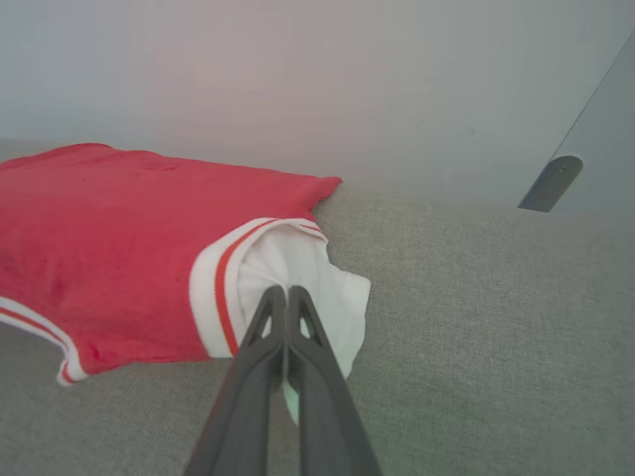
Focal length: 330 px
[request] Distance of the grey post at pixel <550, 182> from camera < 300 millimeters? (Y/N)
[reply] N
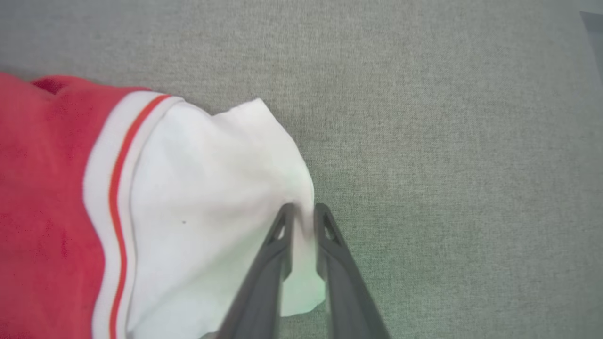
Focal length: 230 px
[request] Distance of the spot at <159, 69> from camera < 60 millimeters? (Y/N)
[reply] N
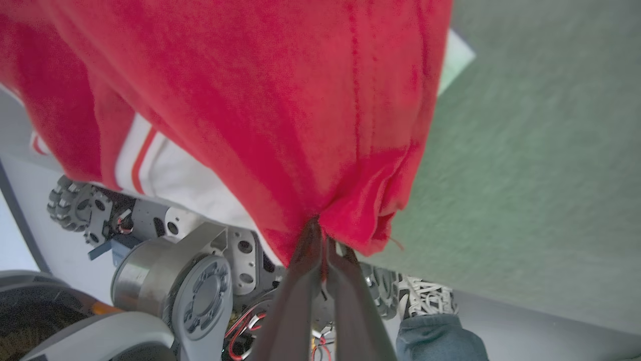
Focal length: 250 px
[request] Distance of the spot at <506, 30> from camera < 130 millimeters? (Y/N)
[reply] Y
